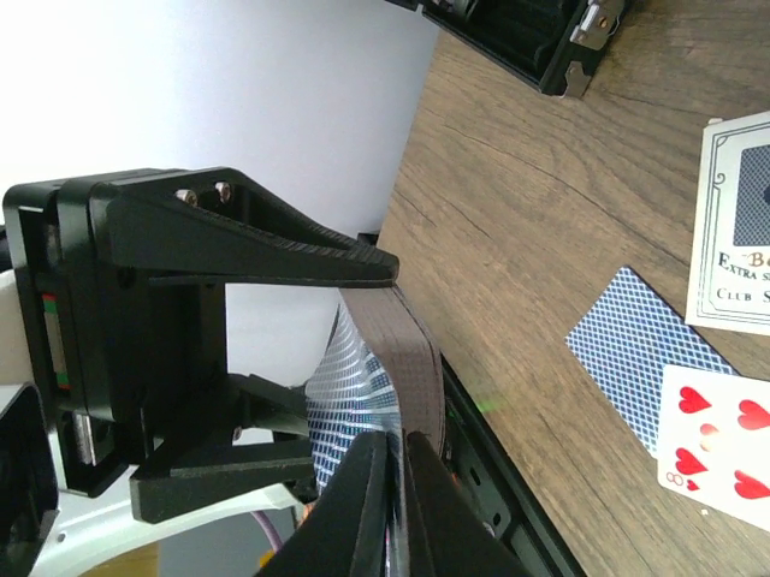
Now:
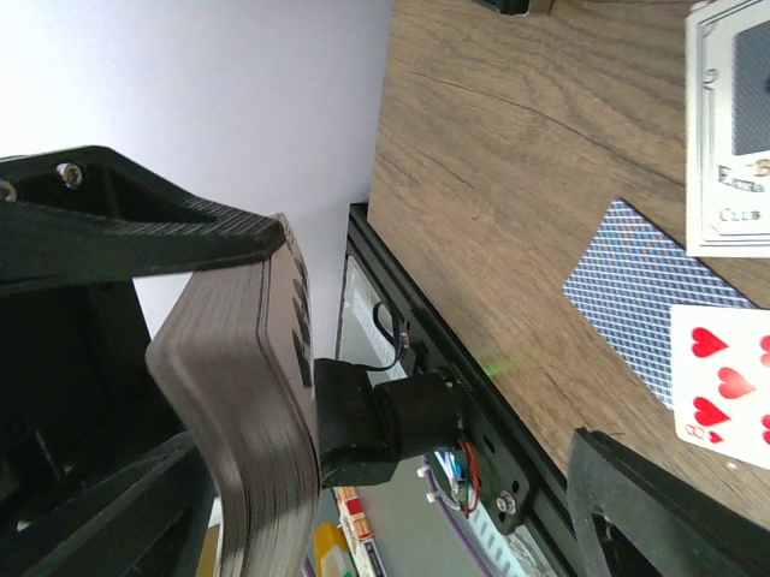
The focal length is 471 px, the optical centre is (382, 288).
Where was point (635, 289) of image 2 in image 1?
[633, 346]
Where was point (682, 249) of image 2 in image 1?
[679, 317]
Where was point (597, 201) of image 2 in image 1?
[606, 265]
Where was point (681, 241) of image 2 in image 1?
[679, 310]
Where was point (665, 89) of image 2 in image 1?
[677, 181]
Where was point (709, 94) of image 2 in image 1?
[717, 193]
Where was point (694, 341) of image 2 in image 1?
[682, 398]
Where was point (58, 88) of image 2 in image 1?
[108, 85]
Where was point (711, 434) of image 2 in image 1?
[689, 482]
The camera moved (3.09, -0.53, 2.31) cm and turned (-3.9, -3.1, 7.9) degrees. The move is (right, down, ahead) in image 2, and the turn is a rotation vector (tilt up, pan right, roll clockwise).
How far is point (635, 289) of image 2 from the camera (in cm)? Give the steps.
Match in image 1: (633, 346)
Lens distortion: small
Without the rotation = (633, 346) rotated by (3.9, 3.1, -7.9) degrees = (669, 277)
Parallax in x = 669 − 635 = 34 px
Pixels from centre = 669 − 382 = 287 px
Depth = (focal length × move right − pixels from centre × move ahead) ÷ parallax = (471 × 3.09 − 287 × 2.31) ÷ 34 = (1455.39 − 662.97) ÷ 34 = 792.42 ÷ 34 = 23.3 cm
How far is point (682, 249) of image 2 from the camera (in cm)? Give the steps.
Match in image 1: (679, 317)
Lens distortion: small
Without the rotation = (679, 317) rotated by (3.9, 3.1, -7.9) degrees = (715, 241)
Parallax in x = 715 − 682 = 33 px
Pixels from centre = 715 − 382 = 333 px
Depth = (focal length × move right − pixels from centre × move ahead) ÷ parallax = (471 × 3.09 − 333 × 2.31) ÷ 33 = (1455.39 − 769.23) ÷ 33 = 686.16 ÷ 33 = 20.8 cm
